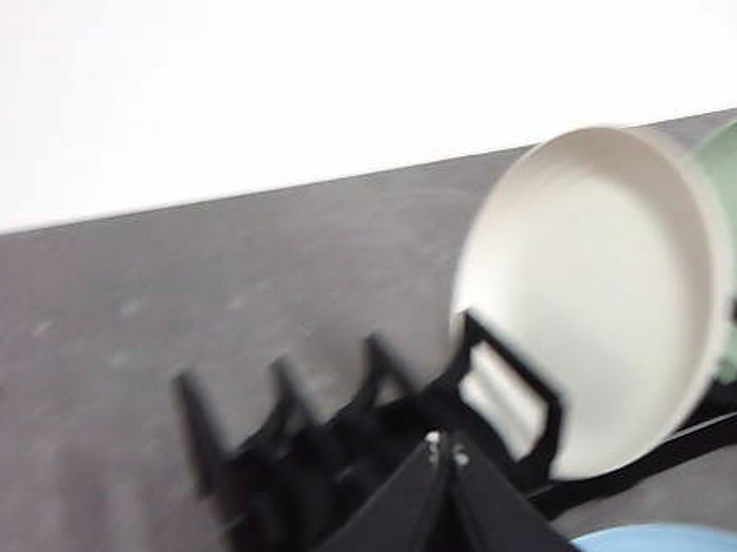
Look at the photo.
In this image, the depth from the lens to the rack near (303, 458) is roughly 42.4 centimeters.
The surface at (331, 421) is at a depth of 44.9 centimeters.
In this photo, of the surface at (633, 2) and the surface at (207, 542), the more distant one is the surface at (633, 2).
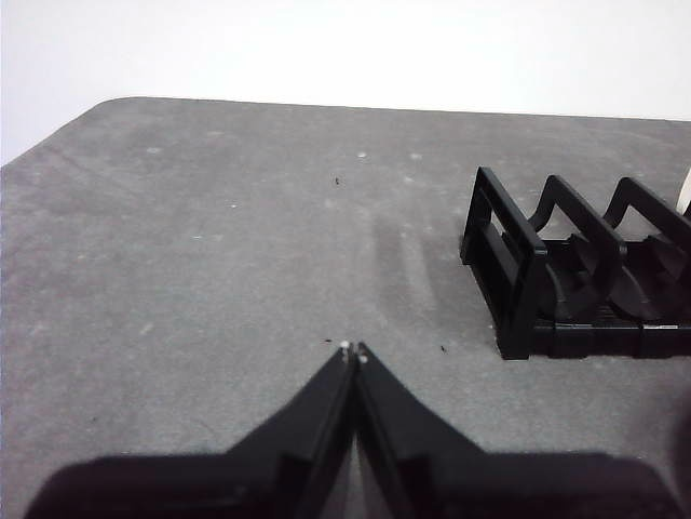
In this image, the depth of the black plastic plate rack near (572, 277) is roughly 35.1 centimeters.
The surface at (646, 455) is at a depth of 25.0 centimeters.
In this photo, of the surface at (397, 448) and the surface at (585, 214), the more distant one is the surface at (585, 214).
